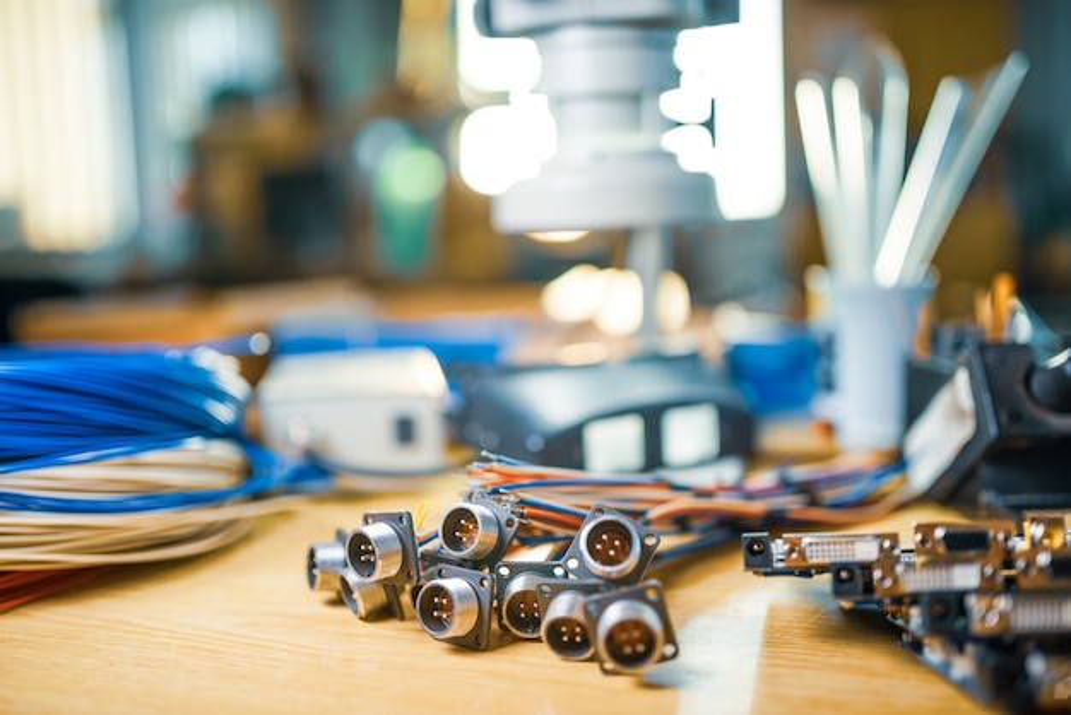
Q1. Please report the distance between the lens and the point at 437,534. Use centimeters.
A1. approximately 50.5 cm

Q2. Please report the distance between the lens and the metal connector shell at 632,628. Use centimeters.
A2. approximately 46.3 cm

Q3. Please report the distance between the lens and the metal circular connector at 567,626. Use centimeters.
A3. approximately 48.0 cm

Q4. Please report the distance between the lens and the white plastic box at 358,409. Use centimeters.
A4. approximately 70.2 cm

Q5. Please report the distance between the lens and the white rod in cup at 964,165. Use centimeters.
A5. approximately 76.4 cm

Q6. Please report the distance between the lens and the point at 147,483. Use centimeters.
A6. approximately 58.3 cm

